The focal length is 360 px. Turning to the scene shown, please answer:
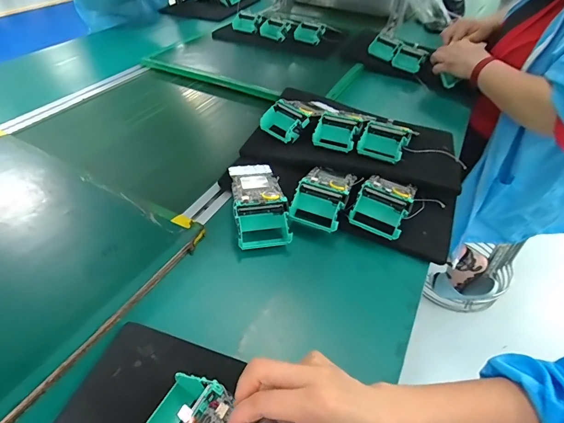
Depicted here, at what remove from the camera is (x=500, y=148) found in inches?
32.73

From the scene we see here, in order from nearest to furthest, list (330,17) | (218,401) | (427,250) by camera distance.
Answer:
(218,401) → (427,250) → (330,17)

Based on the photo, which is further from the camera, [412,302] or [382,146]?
[382,146]

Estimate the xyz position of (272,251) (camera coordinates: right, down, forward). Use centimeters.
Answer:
(-1.3, 5.4, 47.7)

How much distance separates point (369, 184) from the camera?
494 millimetres

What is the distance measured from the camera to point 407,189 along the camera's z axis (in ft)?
1.684

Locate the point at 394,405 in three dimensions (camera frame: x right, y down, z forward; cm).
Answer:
(8.7, 15.1, 27.8)

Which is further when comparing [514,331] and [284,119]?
[514,331]

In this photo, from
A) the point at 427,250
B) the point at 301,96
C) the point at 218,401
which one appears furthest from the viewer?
the point at 301,96

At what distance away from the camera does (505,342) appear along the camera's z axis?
4.474 feet

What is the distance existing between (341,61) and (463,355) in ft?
3.882

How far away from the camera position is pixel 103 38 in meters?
1.305

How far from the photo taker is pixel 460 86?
0.864 metres

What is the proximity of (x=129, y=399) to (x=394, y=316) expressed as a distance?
0.295m

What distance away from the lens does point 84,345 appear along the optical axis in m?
0.363

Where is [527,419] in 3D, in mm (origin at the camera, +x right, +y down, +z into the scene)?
(200, 169, 291)

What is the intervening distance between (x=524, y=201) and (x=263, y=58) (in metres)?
0.817

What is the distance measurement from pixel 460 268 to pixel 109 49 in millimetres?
1446

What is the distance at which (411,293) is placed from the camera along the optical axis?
452 millimetres

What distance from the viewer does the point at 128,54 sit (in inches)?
51.76

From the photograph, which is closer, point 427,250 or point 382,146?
point 427,250

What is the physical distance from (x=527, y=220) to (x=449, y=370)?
739 mm

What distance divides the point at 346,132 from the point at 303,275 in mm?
267
